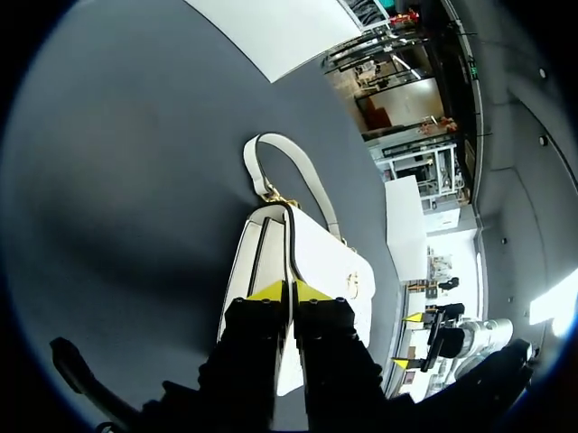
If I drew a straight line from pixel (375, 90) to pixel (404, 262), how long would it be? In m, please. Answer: About 4.77 m apart.
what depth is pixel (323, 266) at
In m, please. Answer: Somewhere near 0.14 m.
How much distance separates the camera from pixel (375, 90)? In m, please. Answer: 3.66 m, roughly.
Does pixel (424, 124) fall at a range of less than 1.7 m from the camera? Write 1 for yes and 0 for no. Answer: 0
